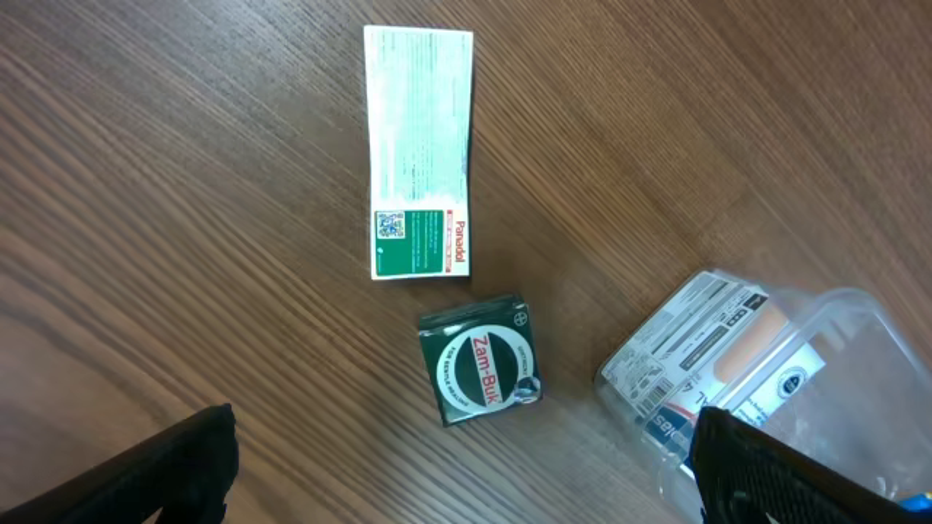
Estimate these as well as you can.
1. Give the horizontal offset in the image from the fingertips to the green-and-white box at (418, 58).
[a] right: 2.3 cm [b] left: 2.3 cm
b
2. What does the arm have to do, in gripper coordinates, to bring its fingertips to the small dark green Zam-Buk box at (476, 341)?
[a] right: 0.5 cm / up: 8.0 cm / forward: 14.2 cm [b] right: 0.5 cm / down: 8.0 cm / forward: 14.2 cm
b
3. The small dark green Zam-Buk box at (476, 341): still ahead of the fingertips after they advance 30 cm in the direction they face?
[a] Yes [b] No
b
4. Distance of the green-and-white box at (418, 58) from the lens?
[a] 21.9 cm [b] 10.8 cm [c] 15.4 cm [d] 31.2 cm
a
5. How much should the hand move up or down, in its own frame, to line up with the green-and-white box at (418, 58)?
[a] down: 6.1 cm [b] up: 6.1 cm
b
